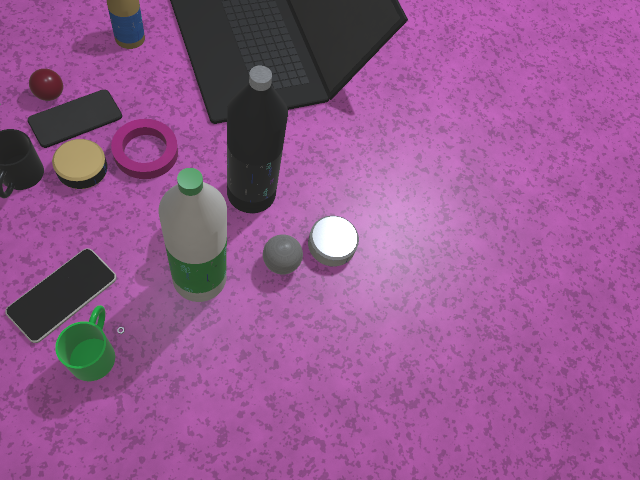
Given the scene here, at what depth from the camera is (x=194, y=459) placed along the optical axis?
0.870m

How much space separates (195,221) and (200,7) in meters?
0.671

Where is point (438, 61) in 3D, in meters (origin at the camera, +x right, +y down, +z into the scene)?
(0.253, -0.382, 1.280)

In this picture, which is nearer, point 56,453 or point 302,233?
point 56,453

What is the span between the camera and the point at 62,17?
3.896 ft

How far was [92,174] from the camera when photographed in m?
1.009

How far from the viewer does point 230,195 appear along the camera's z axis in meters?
1.039

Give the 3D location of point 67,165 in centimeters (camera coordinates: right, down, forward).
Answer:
(-42.5, -12.5, 100.8)

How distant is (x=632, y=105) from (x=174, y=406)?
1.127m

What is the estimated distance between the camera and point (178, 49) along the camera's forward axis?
119.4 centimetres

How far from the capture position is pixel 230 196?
104.2 cm

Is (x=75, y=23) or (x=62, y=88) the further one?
(x=75, y=23)

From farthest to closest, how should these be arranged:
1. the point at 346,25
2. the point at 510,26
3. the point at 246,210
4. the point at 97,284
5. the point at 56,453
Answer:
1. the point at 510,26
2. the point at 346,25
3. the point at 246,210
4. the point at 97,284
5. the point at 56,453

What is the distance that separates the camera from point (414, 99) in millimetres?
1225

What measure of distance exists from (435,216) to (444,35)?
460mm

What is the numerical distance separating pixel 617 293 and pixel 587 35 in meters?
0.643

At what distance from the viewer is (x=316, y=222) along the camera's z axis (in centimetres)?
103.1
